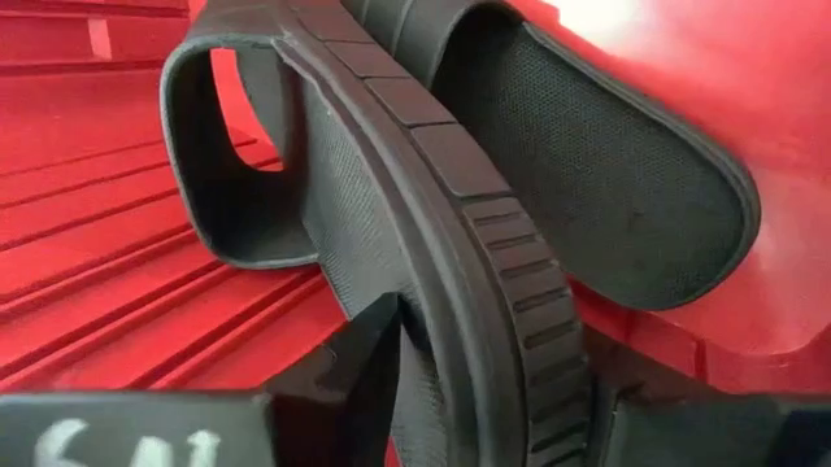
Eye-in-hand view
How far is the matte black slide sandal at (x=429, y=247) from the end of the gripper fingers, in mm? About 37 mm straight-line.
